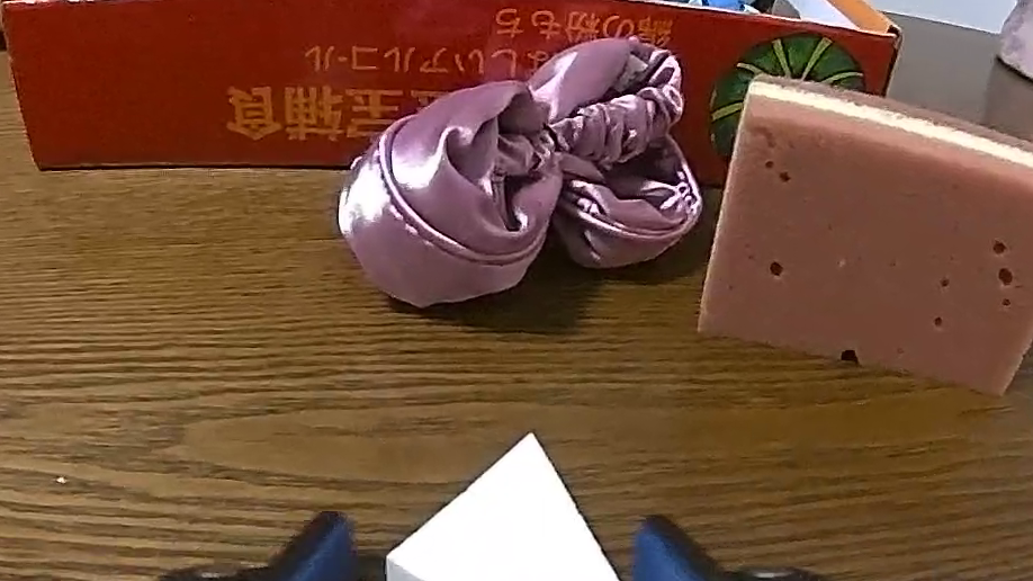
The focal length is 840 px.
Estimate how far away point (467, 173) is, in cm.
21.1
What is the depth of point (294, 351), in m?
0.221
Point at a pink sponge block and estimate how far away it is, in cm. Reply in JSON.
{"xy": [886, 240], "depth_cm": 20.5}
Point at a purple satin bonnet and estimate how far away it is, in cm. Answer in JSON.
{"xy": [520, 176], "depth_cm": 22.6}
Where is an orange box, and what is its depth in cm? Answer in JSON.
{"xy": [388, 70], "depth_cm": 27.5}
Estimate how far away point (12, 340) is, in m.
0.215
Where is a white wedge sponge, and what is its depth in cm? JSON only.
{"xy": [508, 575], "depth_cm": 14.5}
